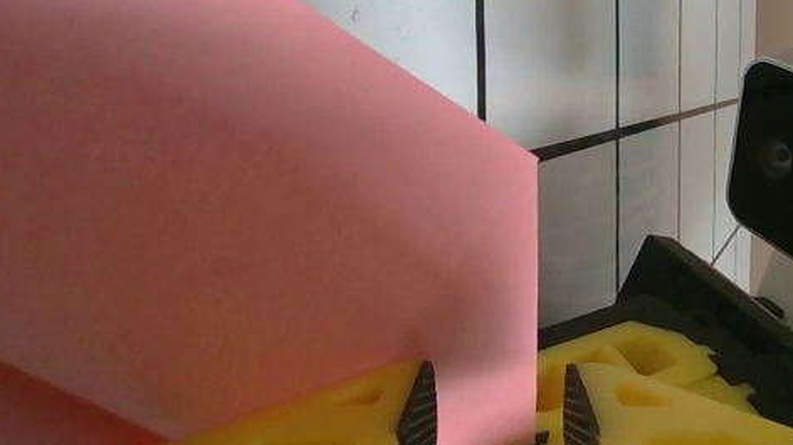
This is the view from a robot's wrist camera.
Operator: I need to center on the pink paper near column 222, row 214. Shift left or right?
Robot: left
